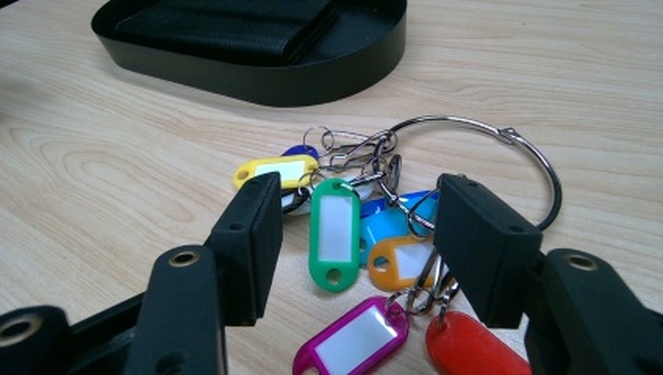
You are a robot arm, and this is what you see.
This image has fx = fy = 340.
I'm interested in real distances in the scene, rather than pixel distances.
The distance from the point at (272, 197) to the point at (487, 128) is 14.4 cm.
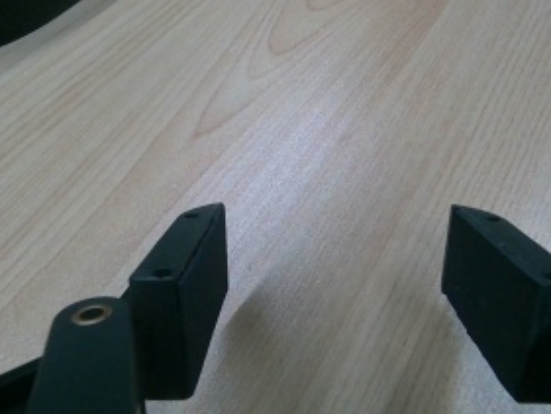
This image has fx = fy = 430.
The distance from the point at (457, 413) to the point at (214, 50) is 14.6 cm.
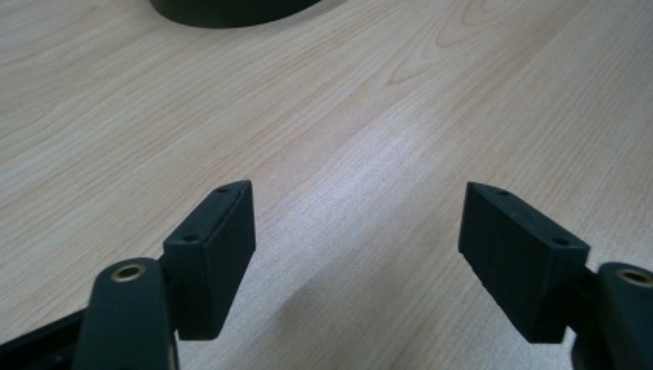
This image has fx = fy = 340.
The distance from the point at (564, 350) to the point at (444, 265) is 4.3 cm.
